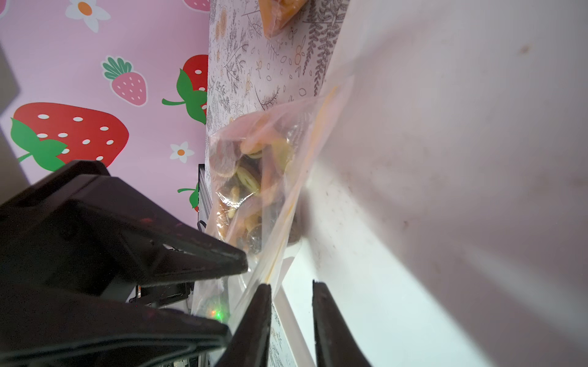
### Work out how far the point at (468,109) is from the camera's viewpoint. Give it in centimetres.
7.5

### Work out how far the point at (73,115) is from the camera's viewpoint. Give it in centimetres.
44.3

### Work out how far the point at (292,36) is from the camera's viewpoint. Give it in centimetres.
17.5

